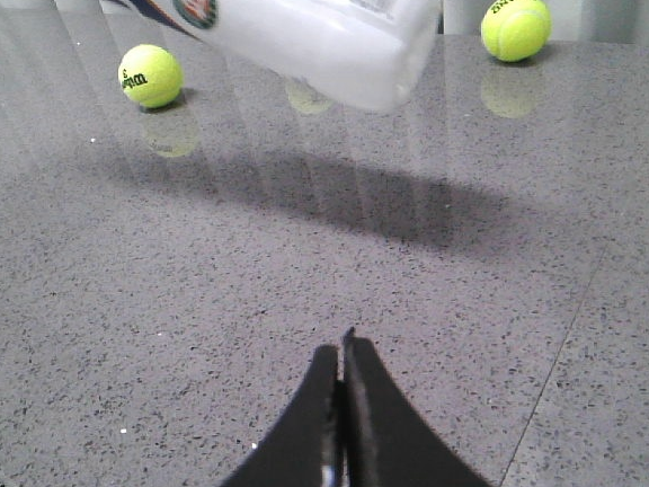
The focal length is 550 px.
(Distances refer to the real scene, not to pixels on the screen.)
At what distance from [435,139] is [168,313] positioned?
26.9cm

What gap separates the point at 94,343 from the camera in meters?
0.345

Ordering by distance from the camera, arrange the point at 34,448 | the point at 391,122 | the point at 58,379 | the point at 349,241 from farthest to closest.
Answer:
the point at 391,122 → the point at 349,241 → the point at 58,379 → the point at 34,448

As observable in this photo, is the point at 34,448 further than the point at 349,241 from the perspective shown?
No

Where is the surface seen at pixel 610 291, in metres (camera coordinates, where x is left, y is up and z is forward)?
(-0.162, -0.027, 0.314)

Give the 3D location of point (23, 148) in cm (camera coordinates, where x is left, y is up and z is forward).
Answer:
(31.6, 10.0, 59.1)

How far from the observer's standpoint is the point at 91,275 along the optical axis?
0.400m

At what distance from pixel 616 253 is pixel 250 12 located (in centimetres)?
25.3

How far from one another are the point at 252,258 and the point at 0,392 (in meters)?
0.166

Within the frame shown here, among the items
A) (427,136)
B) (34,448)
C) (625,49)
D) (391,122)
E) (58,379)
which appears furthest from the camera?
(625,49)

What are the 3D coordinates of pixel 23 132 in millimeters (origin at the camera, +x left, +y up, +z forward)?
(334, 123, 625)

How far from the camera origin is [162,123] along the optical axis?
59.2 cm

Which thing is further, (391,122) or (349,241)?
(391,122)

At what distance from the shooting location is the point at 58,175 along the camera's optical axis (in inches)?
20.87

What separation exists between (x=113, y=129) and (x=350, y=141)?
0.270 meters

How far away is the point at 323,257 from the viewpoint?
37.6 centimetres

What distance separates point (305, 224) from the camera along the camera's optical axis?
16.13 inches

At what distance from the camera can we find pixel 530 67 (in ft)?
1.858

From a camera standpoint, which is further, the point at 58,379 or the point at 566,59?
the point at 566,59

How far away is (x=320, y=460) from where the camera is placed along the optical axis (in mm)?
73

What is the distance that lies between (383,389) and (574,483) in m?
0.187

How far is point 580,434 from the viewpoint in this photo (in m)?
0.251

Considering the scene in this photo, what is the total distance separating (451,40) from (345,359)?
0.638 m
